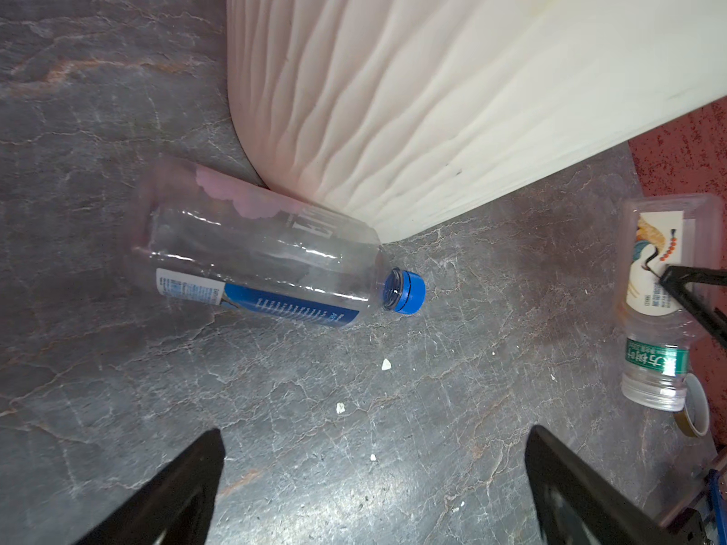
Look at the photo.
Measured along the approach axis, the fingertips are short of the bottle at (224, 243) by 0.082 metres.
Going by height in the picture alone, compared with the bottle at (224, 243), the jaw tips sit lower.
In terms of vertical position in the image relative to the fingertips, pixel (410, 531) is further down.
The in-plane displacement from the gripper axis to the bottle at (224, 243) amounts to 0.073 metres left and 0.030 metres up.
